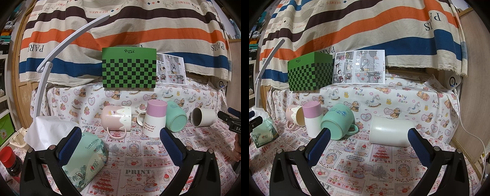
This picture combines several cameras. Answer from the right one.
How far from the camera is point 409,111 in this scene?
275 millimetres

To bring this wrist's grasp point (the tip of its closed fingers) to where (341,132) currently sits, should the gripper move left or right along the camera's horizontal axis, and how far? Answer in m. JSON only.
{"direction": "left", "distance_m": 0.075}

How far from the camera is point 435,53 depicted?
8.84 inches

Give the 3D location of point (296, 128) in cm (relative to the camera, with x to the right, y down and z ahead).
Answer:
(-29.4, 10.8, 27.7)

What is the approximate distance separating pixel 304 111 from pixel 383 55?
367 mm

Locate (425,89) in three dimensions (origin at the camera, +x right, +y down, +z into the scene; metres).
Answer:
(0.193, -0.041, 0.278)

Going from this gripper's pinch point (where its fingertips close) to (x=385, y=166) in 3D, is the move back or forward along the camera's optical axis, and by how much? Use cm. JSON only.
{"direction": "forward", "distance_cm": 4.0}

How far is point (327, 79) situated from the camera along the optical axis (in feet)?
1.118

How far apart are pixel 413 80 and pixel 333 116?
1.105ft

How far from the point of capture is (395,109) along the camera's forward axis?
282mm

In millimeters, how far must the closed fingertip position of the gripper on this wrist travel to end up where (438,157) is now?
98

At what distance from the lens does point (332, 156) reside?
191mm

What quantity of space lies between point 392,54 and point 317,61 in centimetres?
28.3

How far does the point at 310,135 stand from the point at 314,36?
410 mm

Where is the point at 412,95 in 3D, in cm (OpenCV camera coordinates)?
(13.0, -1.8, 25.9)

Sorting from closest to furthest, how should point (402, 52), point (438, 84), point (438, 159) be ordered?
point (438, 159)
point (402, 52)
point (438, 84)

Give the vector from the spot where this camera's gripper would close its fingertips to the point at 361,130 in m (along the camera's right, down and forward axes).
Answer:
(-0.029, 0.064, 0.187)

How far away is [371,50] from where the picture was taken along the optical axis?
1.201 feet

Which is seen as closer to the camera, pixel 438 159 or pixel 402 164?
pixel 438 159

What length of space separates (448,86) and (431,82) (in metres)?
0.086

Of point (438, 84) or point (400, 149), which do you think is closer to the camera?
point (400, 149)

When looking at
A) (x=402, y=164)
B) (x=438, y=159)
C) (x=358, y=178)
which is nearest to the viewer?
(x=438, y=159)

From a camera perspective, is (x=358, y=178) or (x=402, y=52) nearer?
(x=358, y=178)

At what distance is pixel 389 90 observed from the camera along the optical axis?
0.269m

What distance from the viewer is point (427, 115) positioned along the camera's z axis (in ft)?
0.892

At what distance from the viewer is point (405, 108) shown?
0.274m

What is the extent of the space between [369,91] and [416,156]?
228 mm
